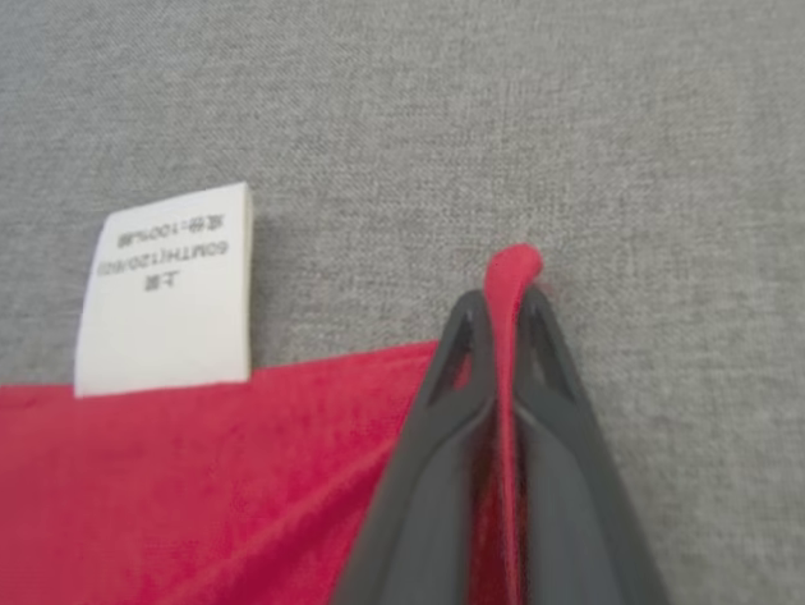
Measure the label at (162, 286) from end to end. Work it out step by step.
Physical size ~ 3.0 cm
Edge pixels: (162, 200), (162, 388)
Size in pixels = 388 - 200 = 188 px
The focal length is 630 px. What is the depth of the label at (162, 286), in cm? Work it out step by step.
Depth = focal length * physical size / size in pixels = 630 * 3.0 / 188 = 10.1 cm
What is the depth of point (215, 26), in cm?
14.2
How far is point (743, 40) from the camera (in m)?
0.111
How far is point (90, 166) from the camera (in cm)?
12.2
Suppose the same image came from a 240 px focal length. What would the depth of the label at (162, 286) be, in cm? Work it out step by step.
Depth = focal length * physical size / size in pixels = 240 * 3.0 / 188 = 3.8 cm
